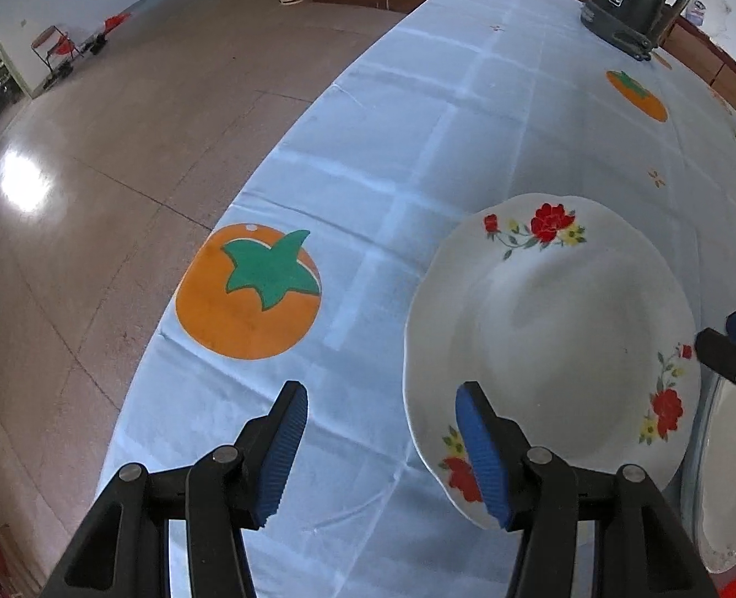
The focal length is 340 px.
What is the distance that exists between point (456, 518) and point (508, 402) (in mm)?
64

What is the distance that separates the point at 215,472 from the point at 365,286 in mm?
125

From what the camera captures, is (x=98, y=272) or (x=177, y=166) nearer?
(x=98, y=272)

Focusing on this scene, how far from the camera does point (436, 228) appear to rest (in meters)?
0.19

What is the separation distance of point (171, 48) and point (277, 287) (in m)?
2.99

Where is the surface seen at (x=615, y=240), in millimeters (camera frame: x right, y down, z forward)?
(142, -34, 155)

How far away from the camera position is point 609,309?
0.536ft

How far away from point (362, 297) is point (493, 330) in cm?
7.0

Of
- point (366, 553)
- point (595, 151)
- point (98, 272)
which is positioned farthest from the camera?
point (98, 272)

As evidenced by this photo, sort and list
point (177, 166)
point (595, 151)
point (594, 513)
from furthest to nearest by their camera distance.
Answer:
point (177, 166) > point (595, 151) > point (594, 513)

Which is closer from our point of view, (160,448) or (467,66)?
(160,448)

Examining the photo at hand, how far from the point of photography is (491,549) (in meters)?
0.13

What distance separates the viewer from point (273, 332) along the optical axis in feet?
0.56

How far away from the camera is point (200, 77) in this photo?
1.57 meters

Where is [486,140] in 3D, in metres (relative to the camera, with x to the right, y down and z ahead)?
(0.083, -0.113, 0.211)

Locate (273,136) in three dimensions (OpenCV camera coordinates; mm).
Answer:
(-422, -718, 1333)

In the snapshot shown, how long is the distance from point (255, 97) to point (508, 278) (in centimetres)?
176.2

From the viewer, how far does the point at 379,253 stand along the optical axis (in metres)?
0.18

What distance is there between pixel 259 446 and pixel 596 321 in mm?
182

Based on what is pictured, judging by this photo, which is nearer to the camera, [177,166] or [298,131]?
[298,131]

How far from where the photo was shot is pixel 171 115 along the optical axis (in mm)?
1456

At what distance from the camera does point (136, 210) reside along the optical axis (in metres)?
1.25

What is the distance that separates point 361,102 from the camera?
227 millimetres
